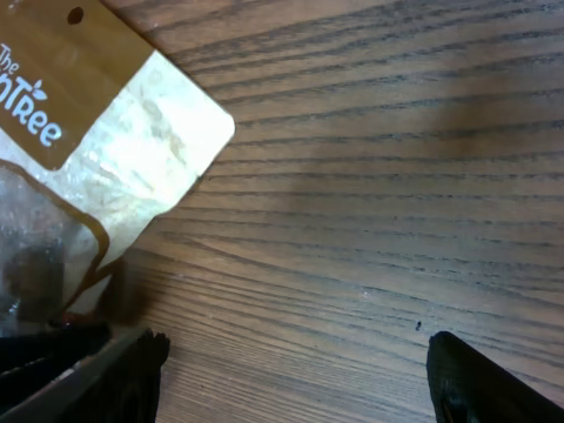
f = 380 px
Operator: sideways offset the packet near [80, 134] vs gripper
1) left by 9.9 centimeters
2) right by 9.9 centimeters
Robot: 1
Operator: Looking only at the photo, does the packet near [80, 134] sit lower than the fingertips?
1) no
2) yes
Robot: 1
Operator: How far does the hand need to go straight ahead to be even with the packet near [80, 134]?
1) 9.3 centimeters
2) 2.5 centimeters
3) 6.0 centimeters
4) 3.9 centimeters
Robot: 1
